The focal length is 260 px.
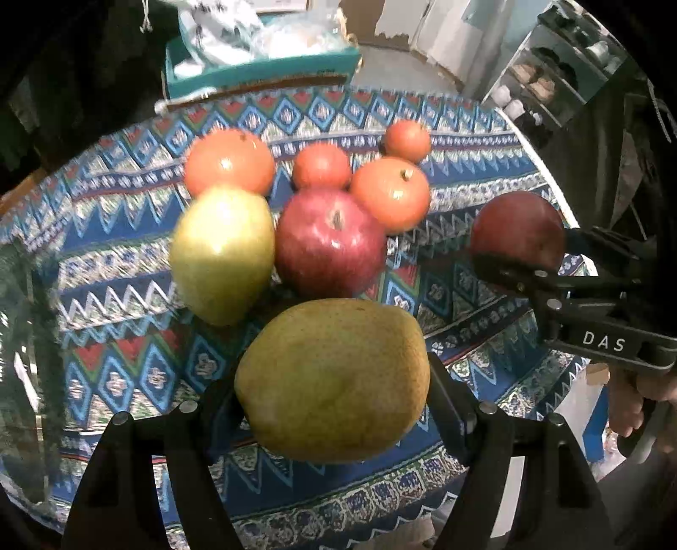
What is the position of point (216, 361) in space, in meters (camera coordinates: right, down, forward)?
(-0.077, 0.049, 0.149)

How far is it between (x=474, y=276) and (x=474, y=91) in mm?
1408

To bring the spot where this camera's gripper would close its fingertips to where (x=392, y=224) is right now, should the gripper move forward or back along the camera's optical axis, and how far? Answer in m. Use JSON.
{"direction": "forward", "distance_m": 0.049}

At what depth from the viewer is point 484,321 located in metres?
0.199

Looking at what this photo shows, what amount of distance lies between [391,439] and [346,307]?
0.157 feet

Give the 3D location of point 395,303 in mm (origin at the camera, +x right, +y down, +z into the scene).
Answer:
(44, 13, 192)

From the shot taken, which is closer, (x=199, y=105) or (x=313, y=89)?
(x=199, y=105)

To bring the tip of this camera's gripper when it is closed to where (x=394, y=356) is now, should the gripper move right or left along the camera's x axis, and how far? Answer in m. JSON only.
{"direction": "right", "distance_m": 0.019}

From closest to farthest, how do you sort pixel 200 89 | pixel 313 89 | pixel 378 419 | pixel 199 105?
pixel 378 419 → pixel 199 105 → pixel 313 89 → pixel 200 89

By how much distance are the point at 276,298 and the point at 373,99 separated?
0.812 feet

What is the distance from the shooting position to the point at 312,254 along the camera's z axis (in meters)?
0.137

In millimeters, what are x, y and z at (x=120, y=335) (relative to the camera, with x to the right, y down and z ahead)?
(-144, 33, 126)

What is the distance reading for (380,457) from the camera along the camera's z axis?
14.0 centimetres

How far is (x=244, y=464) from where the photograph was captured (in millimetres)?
127

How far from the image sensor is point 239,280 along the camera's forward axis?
4.90 inches

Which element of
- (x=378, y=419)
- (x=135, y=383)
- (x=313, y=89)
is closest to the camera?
(x=378, y=419)

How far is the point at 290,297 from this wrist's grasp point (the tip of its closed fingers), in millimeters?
62

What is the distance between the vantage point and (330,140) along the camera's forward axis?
0.740ft

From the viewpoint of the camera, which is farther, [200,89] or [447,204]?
[200,89]

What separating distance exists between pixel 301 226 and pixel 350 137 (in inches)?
6.07

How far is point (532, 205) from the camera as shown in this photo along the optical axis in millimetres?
121

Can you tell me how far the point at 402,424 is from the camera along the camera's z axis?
74 mm

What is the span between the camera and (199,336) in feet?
0.494

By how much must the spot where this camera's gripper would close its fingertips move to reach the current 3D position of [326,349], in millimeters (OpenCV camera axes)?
(-3, -16, -55)

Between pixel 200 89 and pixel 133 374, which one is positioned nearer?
pixel 133 374

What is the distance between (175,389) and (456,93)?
1688 mm

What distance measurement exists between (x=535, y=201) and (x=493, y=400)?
5.81 inches
